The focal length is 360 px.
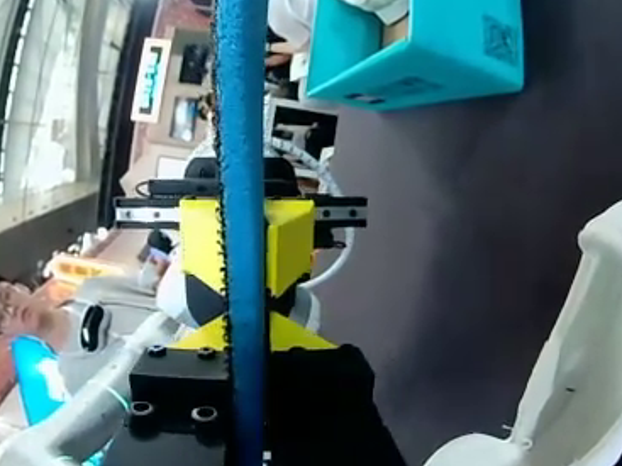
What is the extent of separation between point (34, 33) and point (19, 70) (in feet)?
2.461

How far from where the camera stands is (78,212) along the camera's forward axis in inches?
240.68

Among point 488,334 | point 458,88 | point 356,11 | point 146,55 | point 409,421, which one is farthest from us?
point 146,55

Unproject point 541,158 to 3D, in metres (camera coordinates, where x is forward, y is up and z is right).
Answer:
(0.274, 0.058, 0.215)

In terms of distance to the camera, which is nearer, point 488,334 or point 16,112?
point 488,334

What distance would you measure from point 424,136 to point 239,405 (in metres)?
0.472

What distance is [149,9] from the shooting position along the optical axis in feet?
17.400

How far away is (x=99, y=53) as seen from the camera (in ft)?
17.420

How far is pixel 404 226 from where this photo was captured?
1.692ft

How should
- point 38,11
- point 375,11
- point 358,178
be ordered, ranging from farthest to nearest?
point 38,11
point 358,178
point 375,11

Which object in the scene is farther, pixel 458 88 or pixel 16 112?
pixel 16 112

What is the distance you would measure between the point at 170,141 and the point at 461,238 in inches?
277.11

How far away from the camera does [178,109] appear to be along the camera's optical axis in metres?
6.291

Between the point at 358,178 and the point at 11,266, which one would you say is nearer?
the point at 358,178

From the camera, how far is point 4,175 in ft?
14.334

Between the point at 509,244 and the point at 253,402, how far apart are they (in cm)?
31.6

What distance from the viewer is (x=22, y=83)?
424.4 centimetres

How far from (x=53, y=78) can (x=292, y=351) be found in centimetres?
719.7

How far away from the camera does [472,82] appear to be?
311 millimetres

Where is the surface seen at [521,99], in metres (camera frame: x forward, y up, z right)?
(0.295, 0.122, 0.217)

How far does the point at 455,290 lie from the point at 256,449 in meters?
0.358

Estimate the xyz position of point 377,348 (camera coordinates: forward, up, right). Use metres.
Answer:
(0.544, -0.184, 0.108)

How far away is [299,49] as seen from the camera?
2.122 metres
